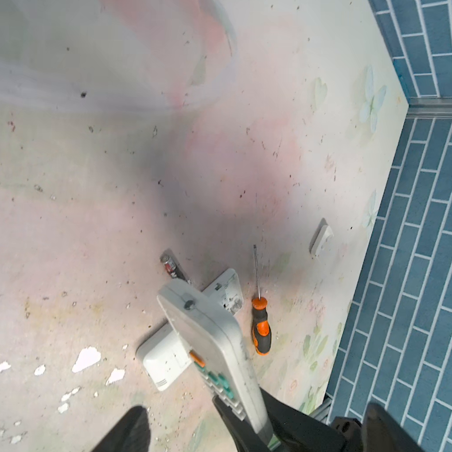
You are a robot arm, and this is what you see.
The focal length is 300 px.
> Up or down in the image: which way must the screwdriver at (260, 323) move to reach the small white cover at (322, 239)?
Up.
> is the small white cover at (322, 239) to the right of the robot's gripper? Return a boolean.
True
> Seen in this image, does the screwdriver at (260, 323) lie left or right of the gripper?
Right.
